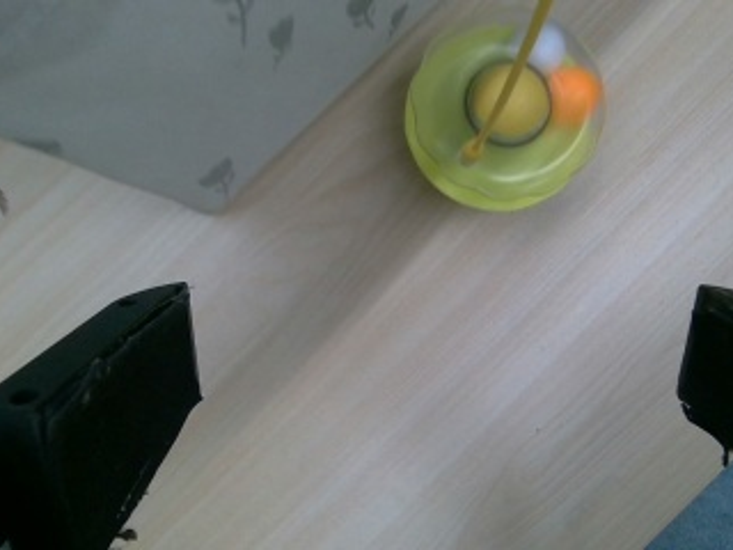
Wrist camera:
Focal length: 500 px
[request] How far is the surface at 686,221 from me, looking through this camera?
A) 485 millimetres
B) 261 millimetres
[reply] B)
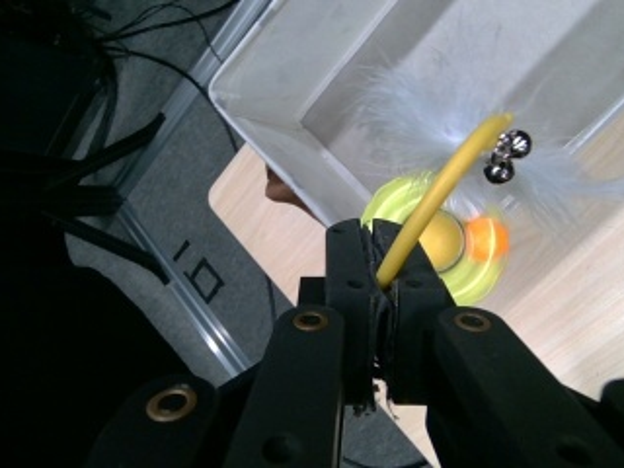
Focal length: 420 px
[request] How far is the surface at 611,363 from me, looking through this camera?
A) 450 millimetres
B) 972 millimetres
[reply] A)
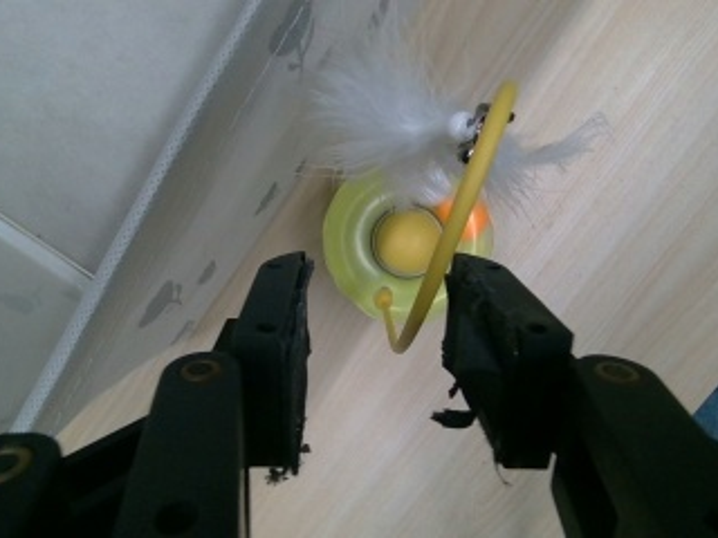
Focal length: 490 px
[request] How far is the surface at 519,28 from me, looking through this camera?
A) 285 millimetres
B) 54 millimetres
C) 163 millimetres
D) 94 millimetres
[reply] A)
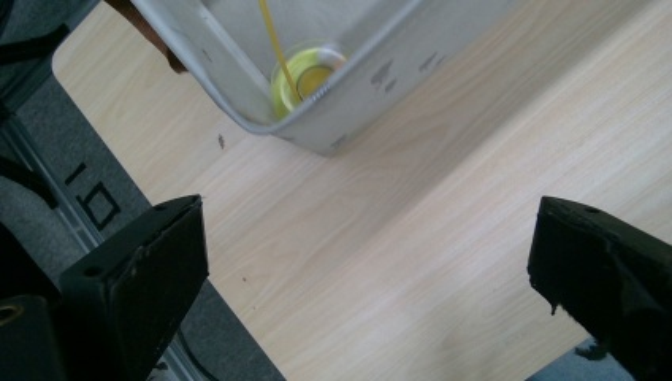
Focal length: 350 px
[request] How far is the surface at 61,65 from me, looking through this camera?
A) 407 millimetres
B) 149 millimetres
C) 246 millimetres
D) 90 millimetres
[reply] A)
